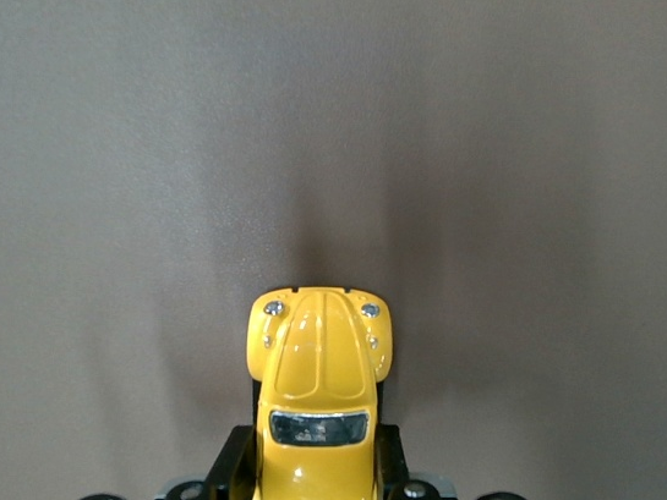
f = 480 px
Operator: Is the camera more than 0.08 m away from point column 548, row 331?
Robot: Yes.
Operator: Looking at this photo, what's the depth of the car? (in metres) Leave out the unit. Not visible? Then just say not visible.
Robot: 0.135
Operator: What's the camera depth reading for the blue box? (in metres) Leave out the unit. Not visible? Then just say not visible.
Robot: not visible
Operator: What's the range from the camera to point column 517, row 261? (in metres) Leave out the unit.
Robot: 0.163
